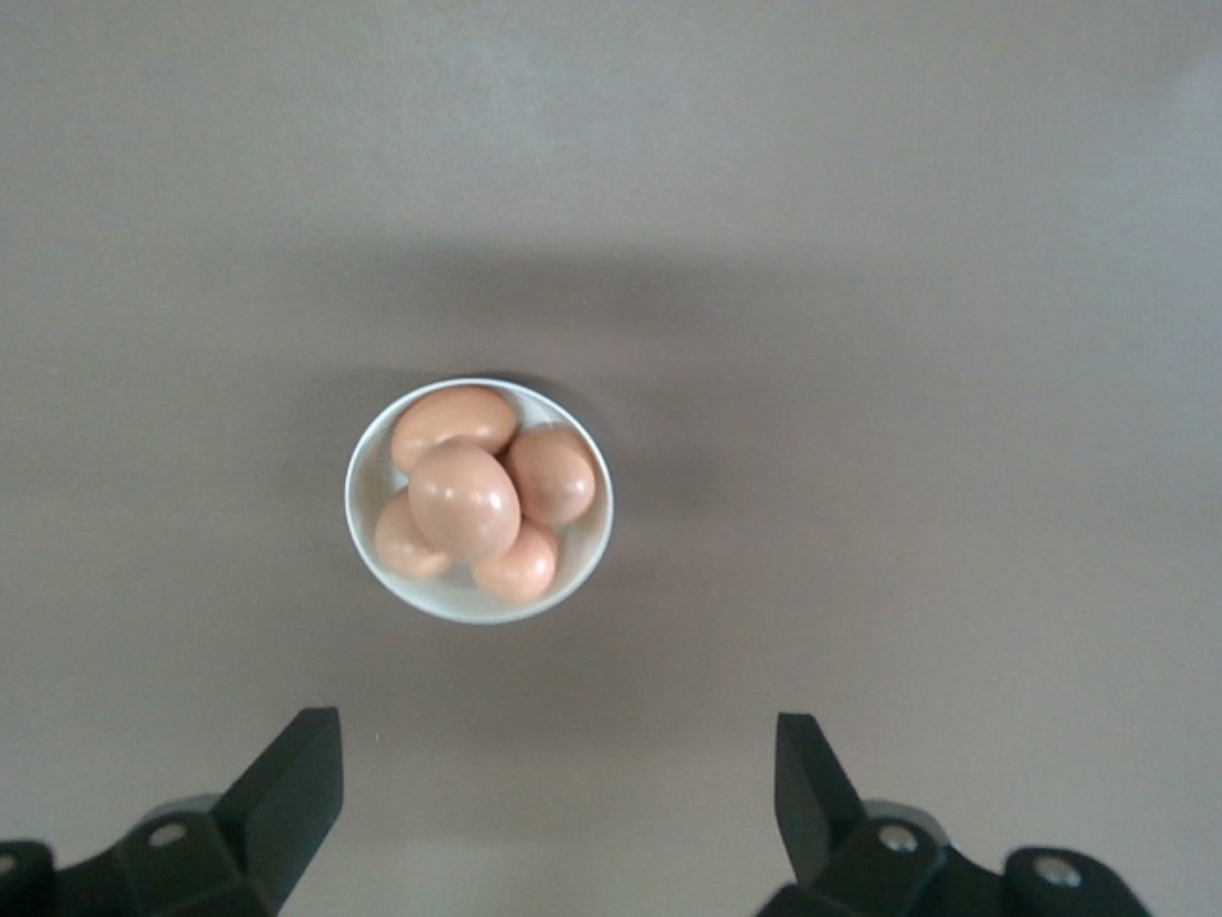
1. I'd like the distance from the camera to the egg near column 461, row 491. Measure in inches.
12.1 in.
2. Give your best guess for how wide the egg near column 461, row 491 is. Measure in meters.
0.044 m.
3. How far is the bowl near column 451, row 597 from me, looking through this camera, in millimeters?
353 mm.
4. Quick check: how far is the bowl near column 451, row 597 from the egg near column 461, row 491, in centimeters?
7.1 cm.
